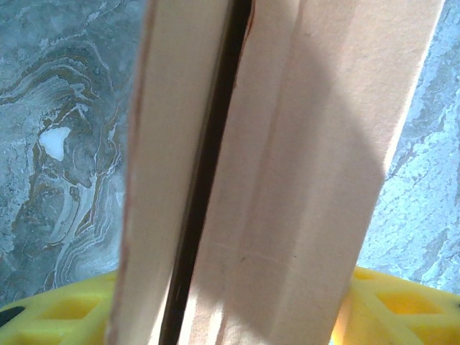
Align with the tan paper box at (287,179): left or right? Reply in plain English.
Relative to the gripper, the tan paper box at (287,179) is on the right.
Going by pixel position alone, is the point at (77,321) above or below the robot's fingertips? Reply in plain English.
The point at (77,321) appears below the robot's fingertips in the picture.
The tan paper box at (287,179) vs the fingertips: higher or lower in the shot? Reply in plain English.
The tan paper box at (287,179) is higher in the shot.
